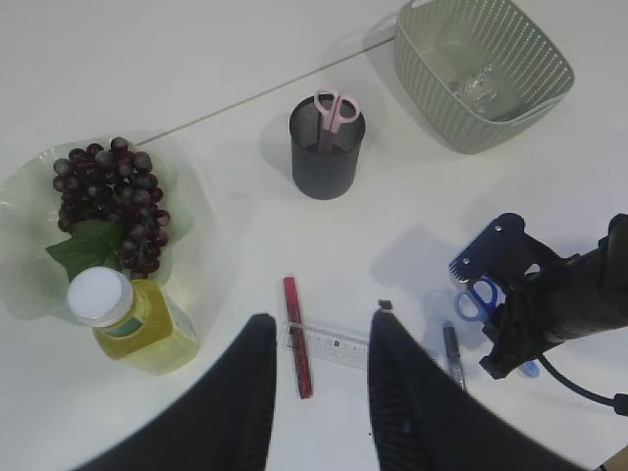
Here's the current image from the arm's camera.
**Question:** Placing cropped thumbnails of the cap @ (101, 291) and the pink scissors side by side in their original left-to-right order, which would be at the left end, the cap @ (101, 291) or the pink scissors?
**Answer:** the cap

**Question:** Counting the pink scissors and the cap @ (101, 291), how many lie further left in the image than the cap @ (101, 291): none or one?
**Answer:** none

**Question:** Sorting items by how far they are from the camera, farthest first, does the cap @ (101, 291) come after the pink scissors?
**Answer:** yes

